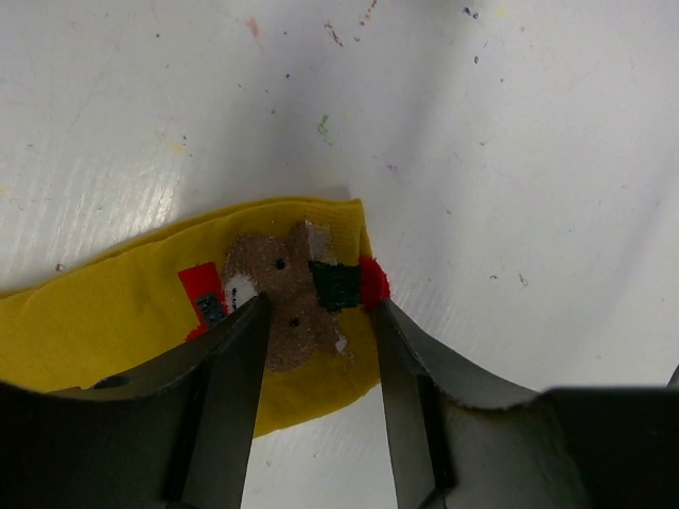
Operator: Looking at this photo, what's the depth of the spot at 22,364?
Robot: ~0.131m
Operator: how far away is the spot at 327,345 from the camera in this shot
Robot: ~0.155m
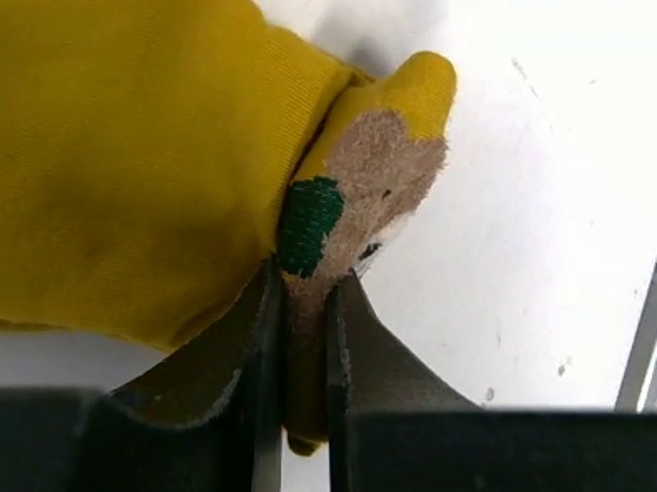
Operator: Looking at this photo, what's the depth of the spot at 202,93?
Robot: ~0.125m
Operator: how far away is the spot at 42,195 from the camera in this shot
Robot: ~0.118m
